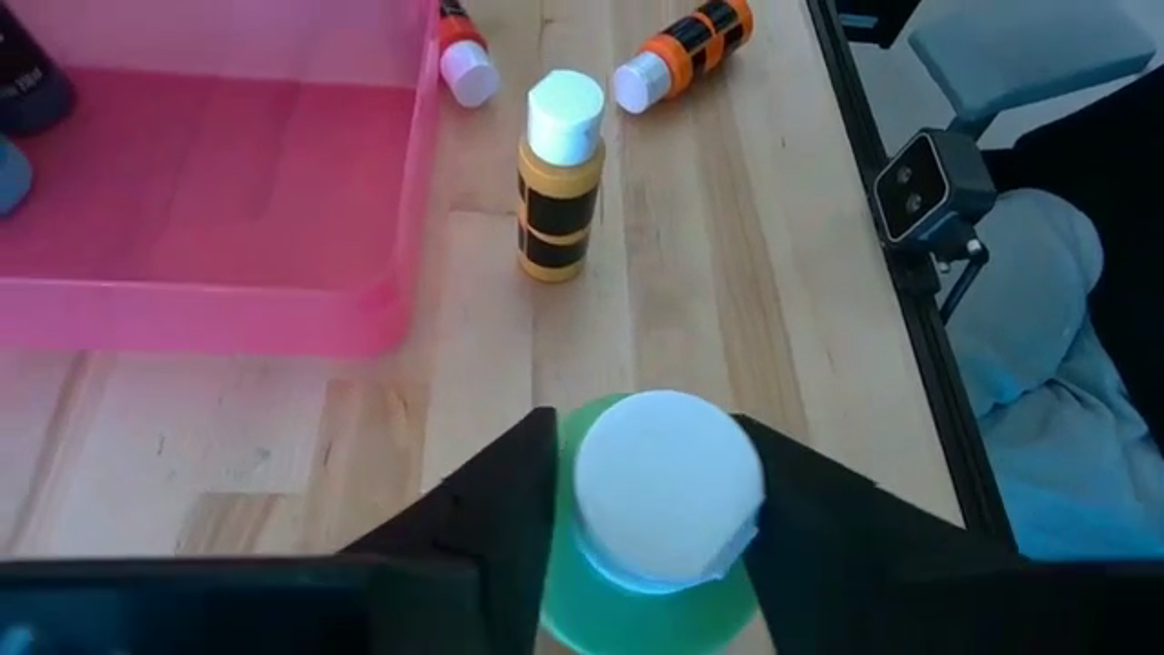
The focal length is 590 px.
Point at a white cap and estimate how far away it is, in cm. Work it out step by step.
Position in the image: (568, 99)
Endpoints: (565, 70), (565, 166)
Apparent size = 166 - 70 = 96 px
Physical size ≈ 3.3 cm
Depth = focal length · physical size / apparent size = 590 · 3.3 / 96 = 20.3 cm
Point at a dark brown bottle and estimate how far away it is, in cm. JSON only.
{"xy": [39, 99], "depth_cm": 28.4}
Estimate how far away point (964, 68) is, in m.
0.483
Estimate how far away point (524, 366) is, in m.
0.263
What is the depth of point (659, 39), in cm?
32.7
